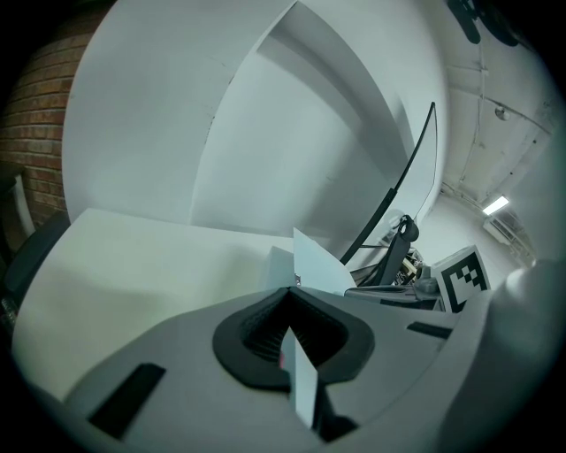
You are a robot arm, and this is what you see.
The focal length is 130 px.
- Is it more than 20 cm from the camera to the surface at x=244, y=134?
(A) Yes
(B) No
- A
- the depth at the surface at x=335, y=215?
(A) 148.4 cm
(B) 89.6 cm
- B
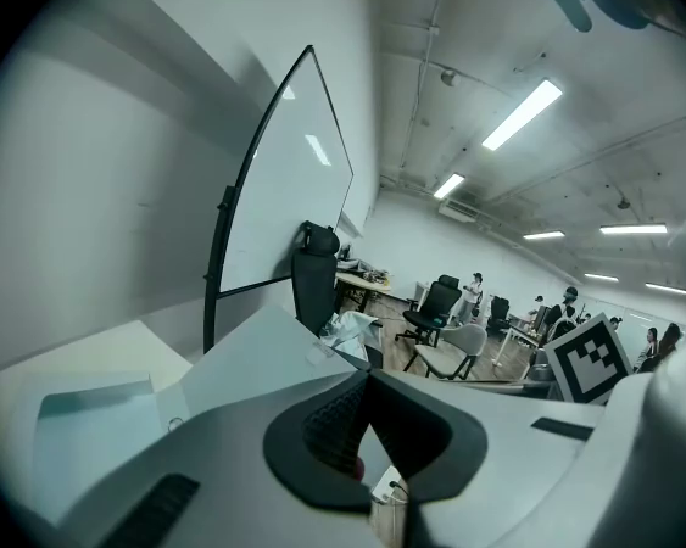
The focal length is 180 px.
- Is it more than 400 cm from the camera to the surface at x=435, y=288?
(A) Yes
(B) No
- B
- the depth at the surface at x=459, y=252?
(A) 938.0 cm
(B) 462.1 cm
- B
